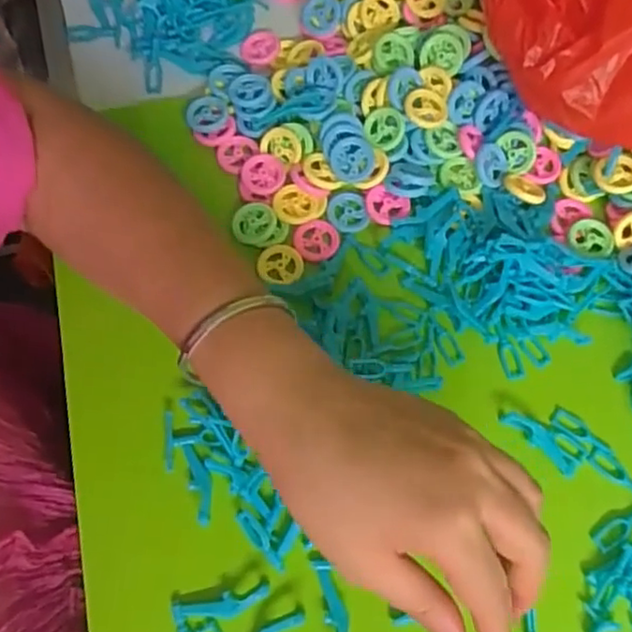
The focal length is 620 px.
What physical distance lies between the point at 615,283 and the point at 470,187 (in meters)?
0.112

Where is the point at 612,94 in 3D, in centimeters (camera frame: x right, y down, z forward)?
(16.6, -12.4, 34.9)

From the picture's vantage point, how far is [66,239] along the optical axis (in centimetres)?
33.1

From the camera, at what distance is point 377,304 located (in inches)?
15.69

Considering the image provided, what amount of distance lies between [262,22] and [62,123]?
0.224 m

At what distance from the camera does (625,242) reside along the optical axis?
1.348 ft

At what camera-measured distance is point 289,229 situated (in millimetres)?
410

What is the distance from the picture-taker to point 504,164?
43.0cm

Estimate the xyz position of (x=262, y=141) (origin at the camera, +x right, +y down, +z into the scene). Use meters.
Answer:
(-0.036, -0.120, 0.431)

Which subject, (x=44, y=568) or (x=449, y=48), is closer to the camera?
(x=44, y=568)

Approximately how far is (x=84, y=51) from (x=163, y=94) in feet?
0.242

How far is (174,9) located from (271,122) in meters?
0.128

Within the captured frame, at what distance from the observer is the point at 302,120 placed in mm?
428

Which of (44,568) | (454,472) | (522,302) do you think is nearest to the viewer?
(454,472)

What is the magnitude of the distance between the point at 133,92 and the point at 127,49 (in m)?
0.036

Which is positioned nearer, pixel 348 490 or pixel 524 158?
pixel 348 490

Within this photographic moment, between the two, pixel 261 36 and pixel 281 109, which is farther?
pixel 261 36

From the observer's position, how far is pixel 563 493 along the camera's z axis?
1.174 ft

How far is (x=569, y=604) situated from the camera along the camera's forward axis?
1.101 feet

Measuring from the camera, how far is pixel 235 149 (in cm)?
43.4

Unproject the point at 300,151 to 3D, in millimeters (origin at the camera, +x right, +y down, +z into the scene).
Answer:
(-11, -112, 425)

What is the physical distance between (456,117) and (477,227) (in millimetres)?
82

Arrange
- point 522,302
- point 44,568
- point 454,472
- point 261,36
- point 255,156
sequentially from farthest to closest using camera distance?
1. point 261,36
2. point 255,156
3. point 522,302
4. point 44,568
5. point 454,472
